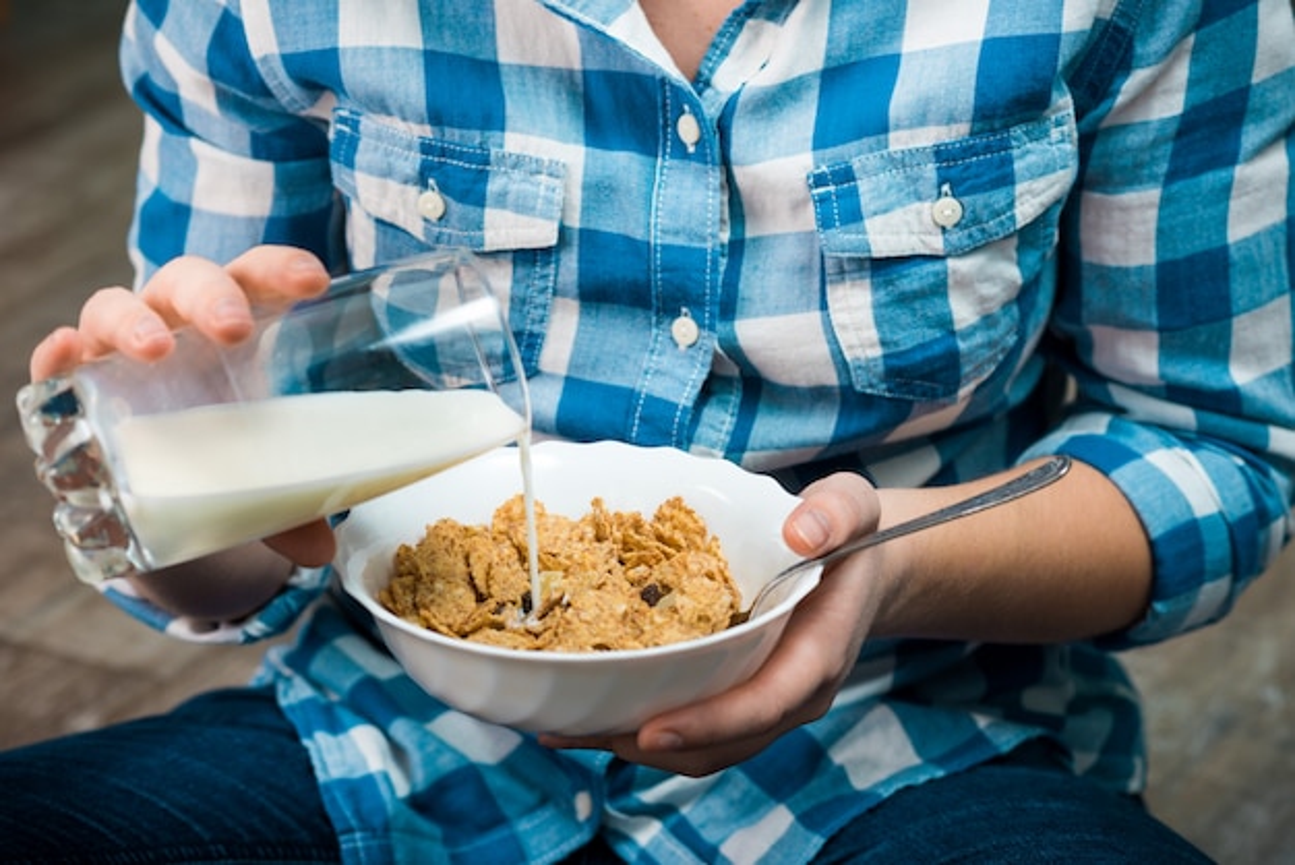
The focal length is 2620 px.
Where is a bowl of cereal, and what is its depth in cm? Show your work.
Pixel: (592, 582)
Endpoints: (344, 586), (816, 578)
Apparent span = √((816 − 344)² + (586 − 578)²) = 472 px
Physical span ≈ 16.7 cm
Depth = focal length × physical span ÷ apparent span = 2620 × 16.7 ÷ 472 = 92.7 cm
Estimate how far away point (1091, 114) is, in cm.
102.4
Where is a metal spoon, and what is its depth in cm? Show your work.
Pixel: (917, 526)
Endpoints: (743, 617), (1066, 464)
Apparent span = √((1066 − 743)² + (617 − 464)²) = 357 px
Physical span ≈ 13.1 cm
Depth = focal length × physical span ÷ apparent span = 2620 × 13.1 ÷ 357 = 96.1 cm
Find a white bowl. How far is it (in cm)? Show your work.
Pixel: (580, 673)
Endpoints: (352, 594), (816, 574)
Apparent span = √((816 − 352)² + (594 − 574)²) = 464 px
Physical span ≈ 16.2 cm
Depth = focal length × physical span ÷ apparent span = 2620 × 16.2 ÷ 464 = 91.5 cm
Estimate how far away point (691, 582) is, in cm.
91.6
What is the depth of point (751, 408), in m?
1.06
